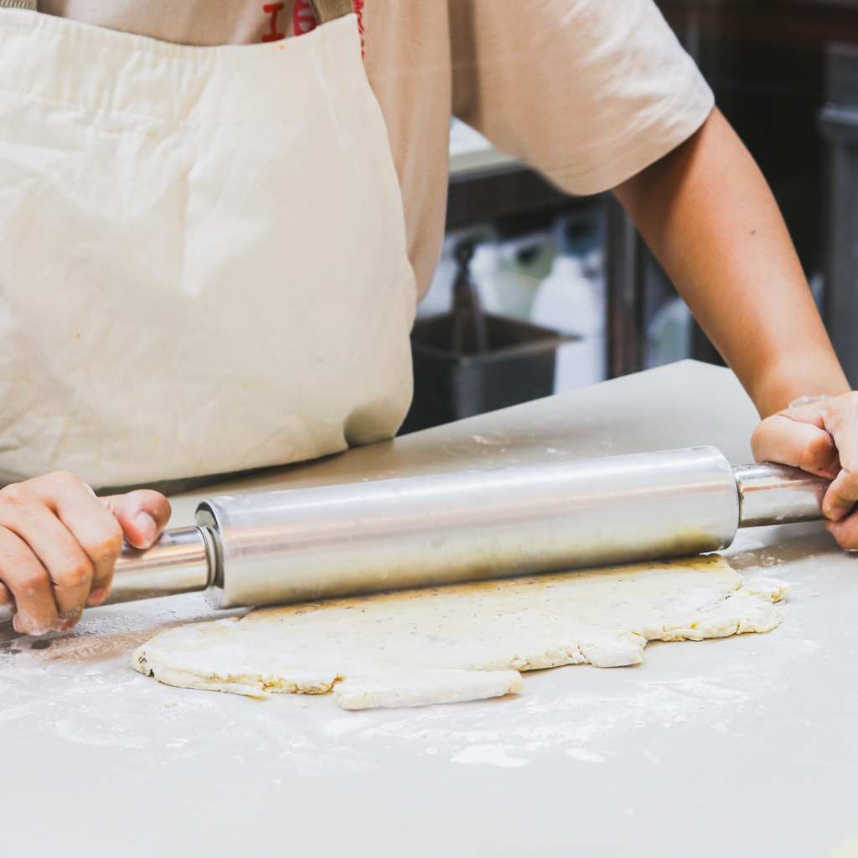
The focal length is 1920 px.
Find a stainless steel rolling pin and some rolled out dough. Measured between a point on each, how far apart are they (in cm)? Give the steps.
Stainless steel rolling pin: pixel (463, 529), depth ≈ 116.3 cm
Rolled out dough: pixel (463, 633), depth ≈ 111.6 cm
Gap in the image plane ≈ 5.8 cm
Depth gap = 116.3 - 111.6 = 4.7 cm
Straight-line distance = √(gap in the image plane² + depth gap²) = √(5.8² + 4.7²) = 7.5 cm
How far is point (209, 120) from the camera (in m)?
1.28
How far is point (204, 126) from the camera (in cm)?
128.2
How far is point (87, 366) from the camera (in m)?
1.27
